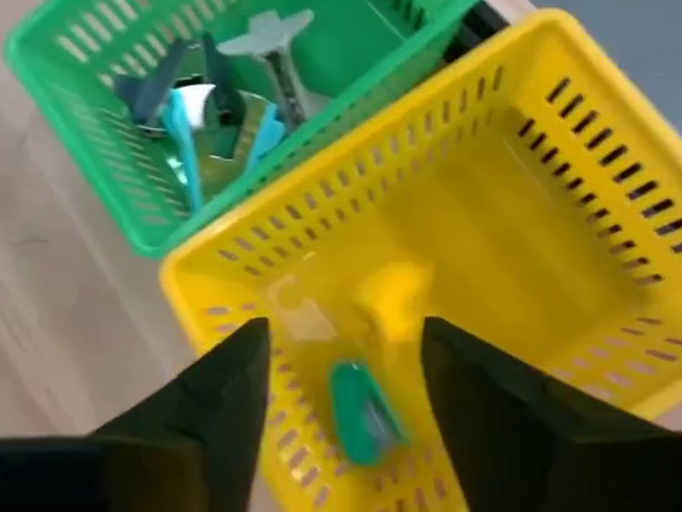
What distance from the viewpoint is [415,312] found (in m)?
0.19

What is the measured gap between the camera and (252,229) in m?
0.16

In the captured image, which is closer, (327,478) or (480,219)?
(327,478)

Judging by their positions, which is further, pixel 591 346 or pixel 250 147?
pixel 250 147

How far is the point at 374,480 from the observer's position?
16.9cm

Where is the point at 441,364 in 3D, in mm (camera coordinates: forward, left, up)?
(94, -20, -22)

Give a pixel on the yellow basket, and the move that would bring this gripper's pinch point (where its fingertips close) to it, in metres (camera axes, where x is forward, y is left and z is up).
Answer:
(486, 243), offset (0.082, -0.056, 0.024)

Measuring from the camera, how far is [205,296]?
0.16 m

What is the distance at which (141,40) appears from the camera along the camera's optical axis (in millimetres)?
202

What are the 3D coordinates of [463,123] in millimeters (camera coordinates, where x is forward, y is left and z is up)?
(179, -46, 51)

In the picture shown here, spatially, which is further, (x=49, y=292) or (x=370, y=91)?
(x=49, y=292)

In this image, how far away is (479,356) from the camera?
0.279 ft

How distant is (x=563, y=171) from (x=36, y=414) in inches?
9.97

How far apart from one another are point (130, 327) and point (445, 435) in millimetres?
163

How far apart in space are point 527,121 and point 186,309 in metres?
0.14

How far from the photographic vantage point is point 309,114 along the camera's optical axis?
0.20 meters

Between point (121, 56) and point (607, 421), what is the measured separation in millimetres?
222

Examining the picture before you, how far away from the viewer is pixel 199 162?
0.612ft
